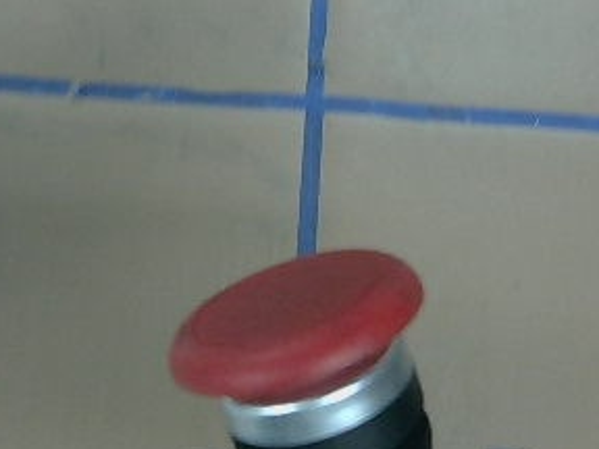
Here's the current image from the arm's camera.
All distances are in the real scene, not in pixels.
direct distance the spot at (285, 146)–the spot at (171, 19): 0.098 meters
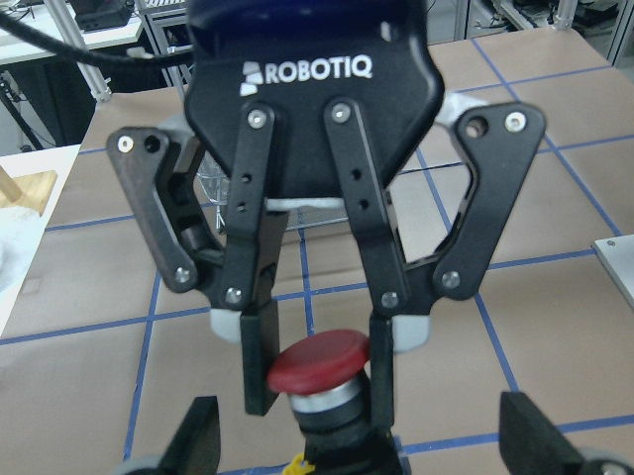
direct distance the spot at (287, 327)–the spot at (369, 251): 0.418 meters
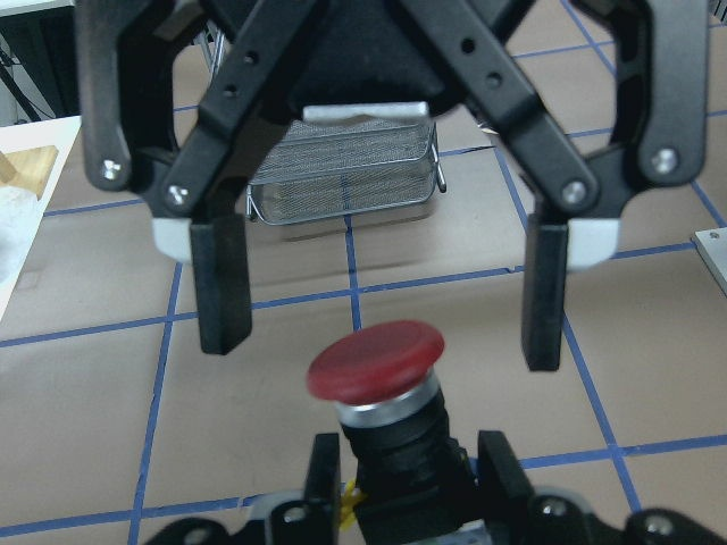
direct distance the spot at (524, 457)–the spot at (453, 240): 0.261 meters
